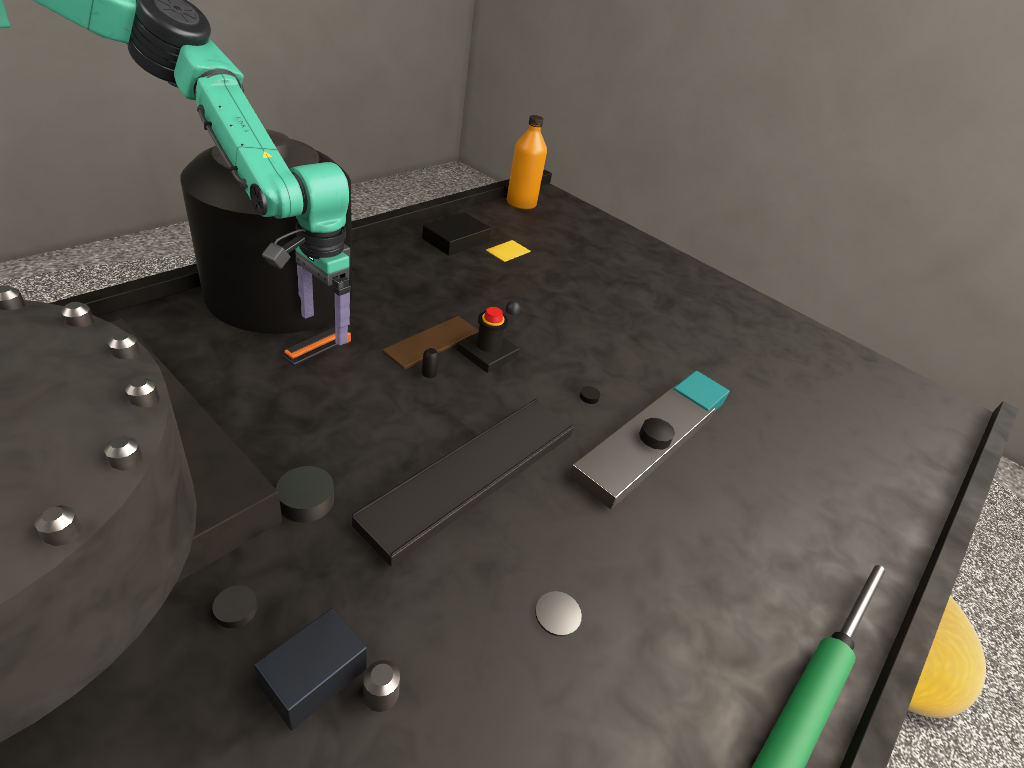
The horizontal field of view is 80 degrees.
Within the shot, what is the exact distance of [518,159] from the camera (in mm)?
1505

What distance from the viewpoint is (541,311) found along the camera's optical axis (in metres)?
1.232

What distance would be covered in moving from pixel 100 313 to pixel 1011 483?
293.6cm

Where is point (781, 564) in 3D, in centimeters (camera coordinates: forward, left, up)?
(84.7, -37.4, -25.0)

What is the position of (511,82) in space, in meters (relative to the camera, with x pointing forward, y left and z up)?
(3.345, 0.003, 1.652)

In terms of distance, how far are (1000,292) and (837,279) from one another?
555mm

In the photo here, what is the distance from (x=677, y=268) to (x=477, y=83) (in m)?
2.572

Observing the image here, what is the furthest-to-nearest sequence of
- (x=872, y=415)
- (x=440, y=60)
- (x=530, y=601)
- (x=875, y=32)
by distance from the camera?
(x=440, y=60)
(x=875, y=32)
(x=872, y=415)
(x=530, y=601)

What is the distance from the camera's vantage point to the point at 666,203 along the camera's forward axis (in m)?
3.003

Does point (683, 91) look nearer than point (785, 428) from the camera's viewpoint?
No

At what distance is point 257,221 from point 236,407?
0.915ft

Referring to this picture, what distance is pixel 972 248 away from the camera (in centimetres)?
224.3

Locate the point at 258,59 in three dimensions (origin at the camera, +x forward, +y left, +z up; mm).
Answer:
(2641, 1096, 1404)

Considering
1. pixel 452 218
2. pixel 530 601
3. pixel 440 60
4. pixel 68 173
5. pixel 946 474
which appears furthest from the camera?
pixel 440 60

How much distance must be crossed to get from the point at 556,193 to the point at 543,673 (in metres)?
1.328

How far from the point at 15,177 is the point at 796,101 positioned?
2.989 metres

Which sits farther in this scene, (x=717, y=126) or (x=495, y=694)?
(x=717, y=126)

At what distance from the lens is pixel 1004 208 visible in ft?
7.009

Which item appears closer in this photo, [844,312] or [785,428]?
[785,428]

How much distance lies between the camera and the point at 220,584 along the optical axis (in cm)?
69.7

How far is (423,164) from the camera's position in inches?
144.26

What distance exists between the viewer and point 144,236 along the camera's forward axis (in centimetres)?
264.4

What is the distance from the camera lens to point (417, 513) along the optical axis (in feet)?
2.583
